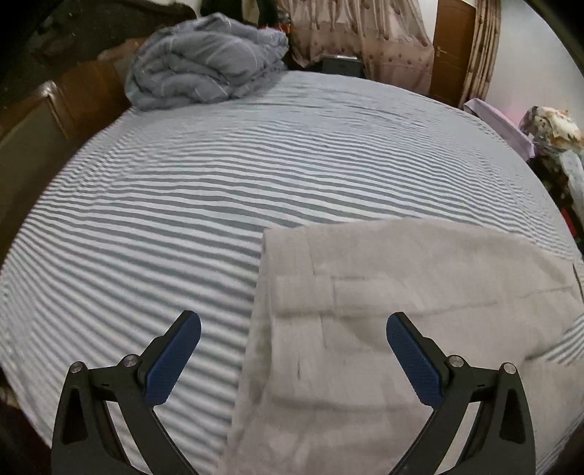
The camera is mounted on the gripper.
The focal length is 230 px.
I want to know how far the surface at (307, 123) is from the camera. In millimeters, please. around 478 millimeters
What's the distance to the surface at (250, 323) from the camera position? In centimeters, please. around 20.5 centimeters
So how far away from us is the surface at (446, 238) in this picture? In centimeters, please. around 25.8 centimeters
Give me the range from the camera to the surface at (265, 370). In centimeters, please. around 17.8 centimeters
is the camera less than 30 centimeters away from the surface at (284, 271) yes
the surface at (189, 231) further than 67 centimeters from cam no
